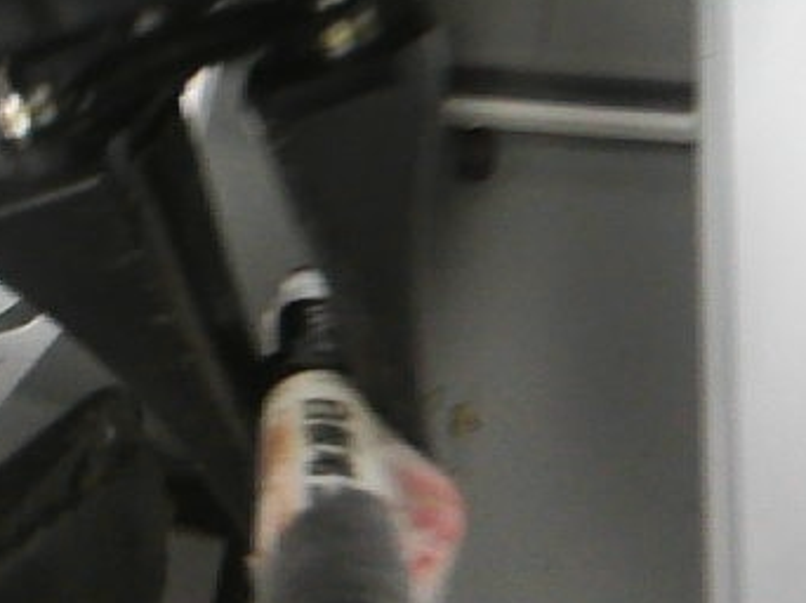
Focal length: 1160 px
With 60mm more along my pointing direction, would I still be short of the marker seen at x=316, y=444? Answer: nope
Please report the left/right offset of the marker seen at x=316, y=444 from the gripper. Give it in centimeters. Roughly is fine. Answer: left 3cm
